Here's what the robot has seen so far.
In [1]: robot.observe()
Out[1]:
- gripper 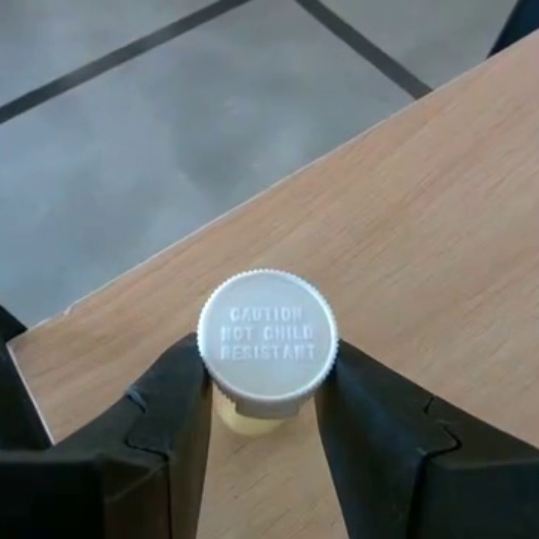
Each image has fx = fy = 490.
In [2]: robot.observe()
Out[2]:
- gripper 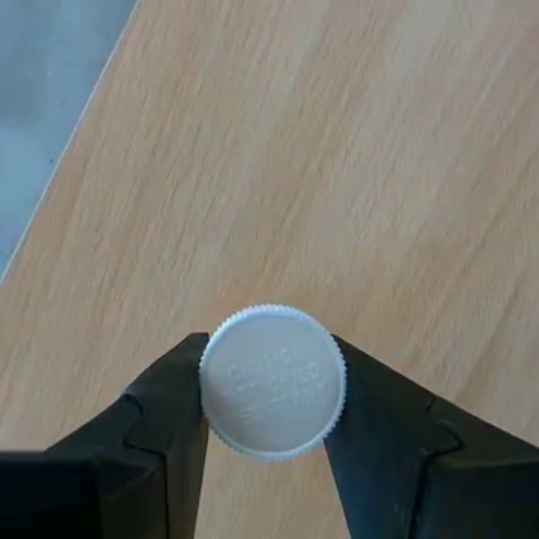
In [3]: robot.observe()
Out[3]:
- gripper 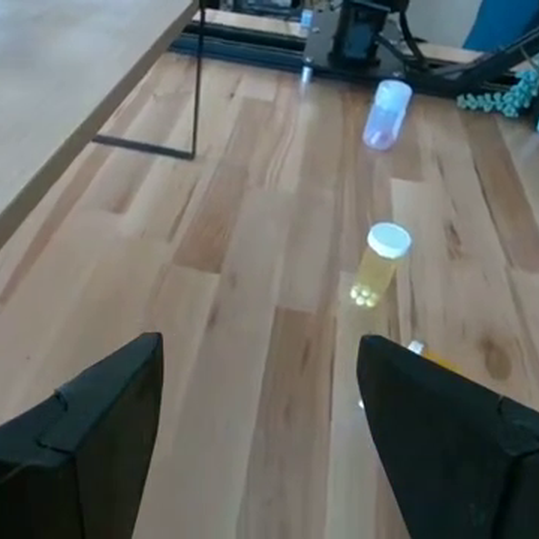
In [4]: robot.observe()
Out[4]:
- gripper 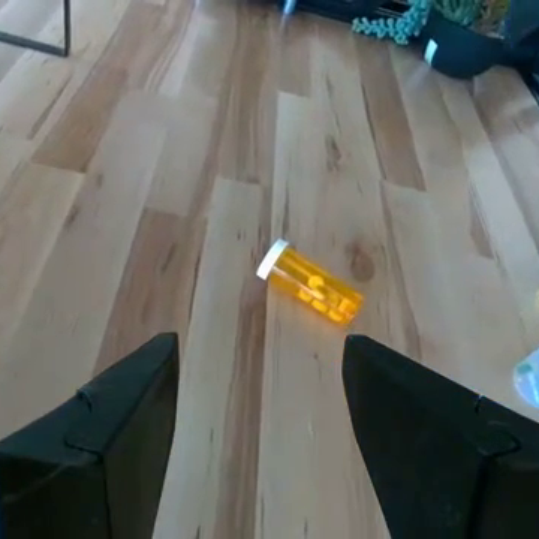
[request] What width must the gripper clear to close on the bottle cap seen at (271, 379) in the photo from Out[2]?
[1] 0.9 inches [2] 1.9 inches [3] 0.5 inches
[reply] 1
